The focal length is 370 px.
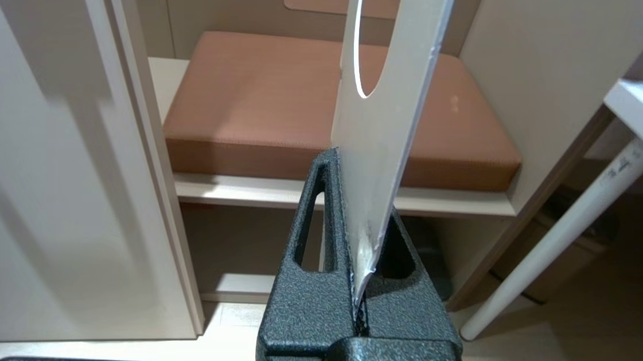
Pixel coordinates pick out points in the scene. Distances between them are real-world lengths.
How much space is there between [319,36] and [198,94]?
40.9 centimetres

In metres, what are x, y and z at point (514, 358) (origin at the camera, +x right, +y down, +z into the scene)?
(0.507, 0.471, 0.994)

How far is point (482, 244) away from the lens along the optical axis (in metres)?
0.870

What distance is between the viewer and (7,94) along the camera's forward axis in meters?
0.408

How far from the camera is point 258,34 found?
0.972 metres

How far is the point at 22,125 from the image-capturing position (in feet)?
1.441

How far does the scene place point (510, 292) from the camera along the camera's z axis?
32.45 inches

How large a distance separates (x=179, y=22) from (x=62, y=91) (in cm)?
62.5

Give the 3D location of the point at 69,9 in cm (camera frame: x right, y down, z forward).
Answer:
(-24.8, -16.9, 35.3)

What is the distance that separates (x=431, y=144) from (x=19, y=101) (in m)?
0.646

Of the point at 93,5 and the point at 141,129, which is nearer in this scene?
the point at 93,5

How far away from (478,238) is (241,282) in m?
0.600

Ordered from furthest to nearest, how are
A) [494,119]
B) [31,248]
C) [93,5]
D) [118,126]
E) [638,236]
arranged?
[638,236]
[494,119]
[31,248]
[118,126]
[93,5]

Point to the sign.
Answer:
(389,106)

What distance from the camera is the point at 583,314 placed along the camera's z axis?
3.676 feet

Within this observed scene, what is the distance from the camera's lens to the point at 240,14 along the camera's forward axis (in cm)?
94.6

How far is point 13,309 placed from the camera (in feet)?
2.422

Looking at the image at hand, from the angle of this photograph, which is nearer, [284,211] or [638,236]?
[284,211]
